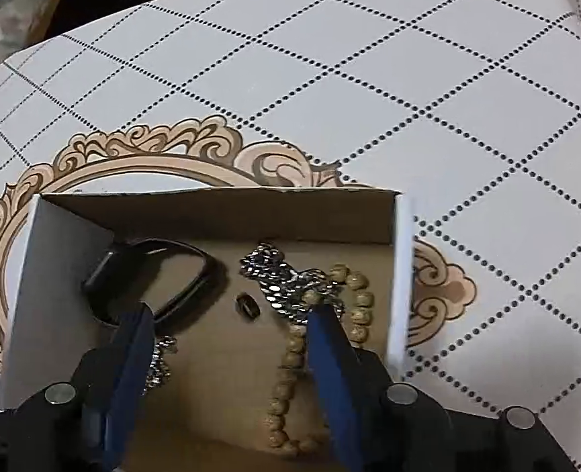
Compute the depth of point (291, 140) in camera coordinates.
(1) 34 cm
(2) 16 cm
(3) 11 cm
(4) 24 cm
Answer:
4
How far does point (340, 243) lie from the point of view of this shot?
(1) 10 cm
(2) 21 cm
Answer:
2
Does point (316, 135) appear deeper in the image than point (420, 328)?
(1) Yes
(2) No
Answer:
1
